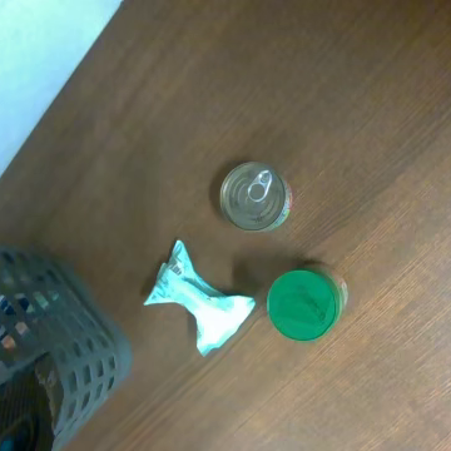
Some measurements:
How far is the container seen at column 256, row 192 from where the fingertips are? In mm, please.
=> 354 millimeters
How far should I advance the hand so its fingertips are level with the green lid? In mm, please.
=> 240 millimeters
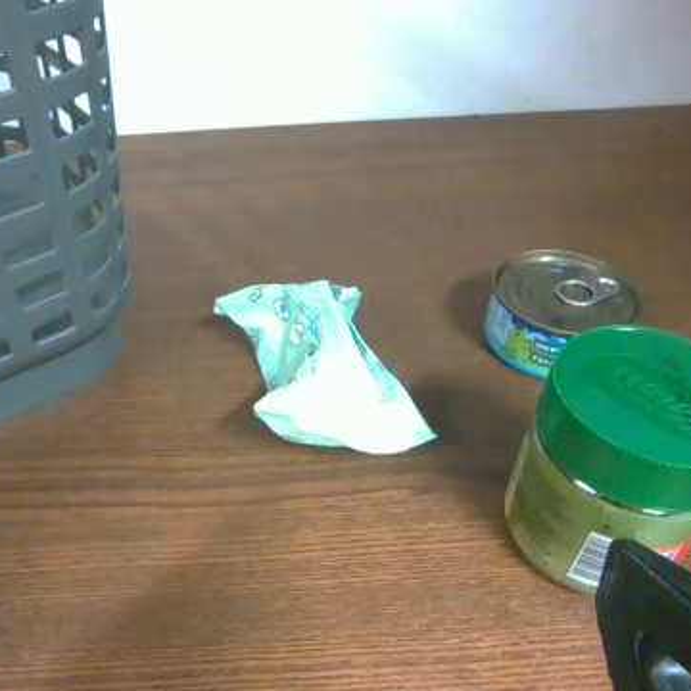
How far is the green lid from where the fingertips are? In mm, please.
=> 162 millimeters
